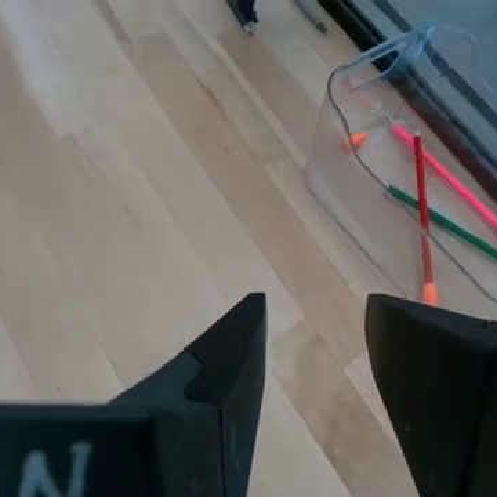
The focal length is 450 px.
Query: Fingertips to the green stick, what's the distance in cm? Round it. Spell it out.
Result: thirty-four centimetres
